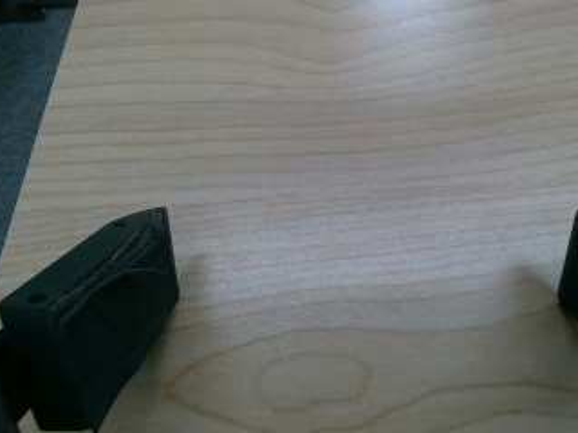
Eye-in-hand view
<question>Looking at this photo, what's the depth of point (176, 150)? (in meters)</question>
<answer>~0.117 m</answer>
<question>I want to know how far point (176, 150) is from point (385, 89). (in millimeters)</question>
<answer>~66 mm</answer>
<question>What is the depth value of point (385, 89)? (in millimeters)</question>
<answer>~120 mm</answer>
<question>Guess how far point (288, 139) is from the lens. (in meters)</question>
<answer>~0.115 m</answer>
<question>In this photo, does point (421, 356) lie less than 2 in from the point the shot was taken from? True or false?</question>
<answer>False</answer>
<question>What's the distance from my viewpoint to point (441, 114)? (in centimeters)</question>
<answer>~11.4 cm</answer>
